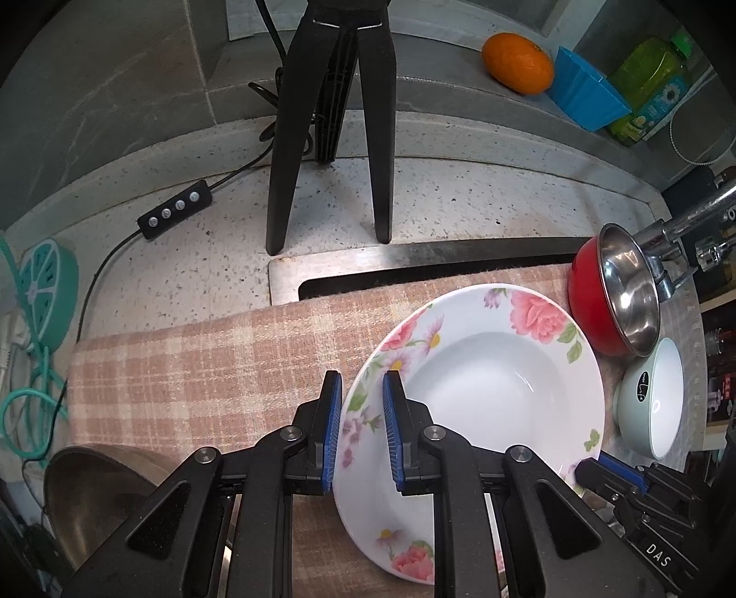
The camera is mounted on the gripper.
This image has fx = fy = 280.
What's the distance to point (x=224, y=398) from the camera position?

14.2 centimetres

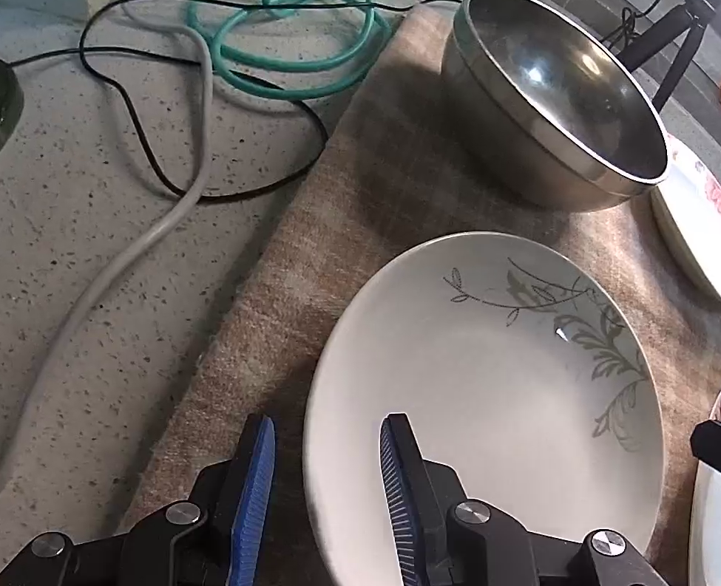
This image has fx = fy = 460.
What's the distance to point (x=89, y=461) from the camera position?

15.2 centimetres

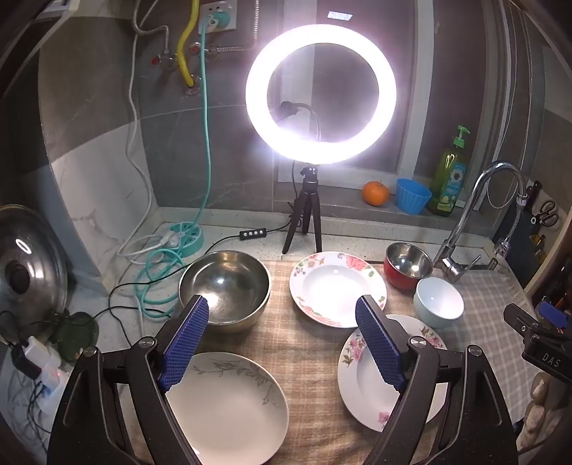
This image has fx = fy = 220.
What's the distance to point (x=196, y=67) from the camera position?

35.4 centimetres

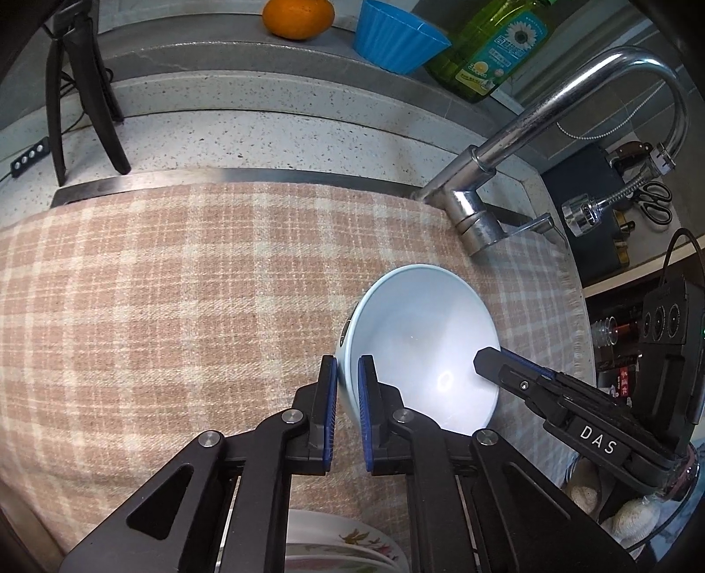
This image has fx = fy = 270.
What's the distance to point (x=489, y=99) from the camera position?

34.7 centimetres

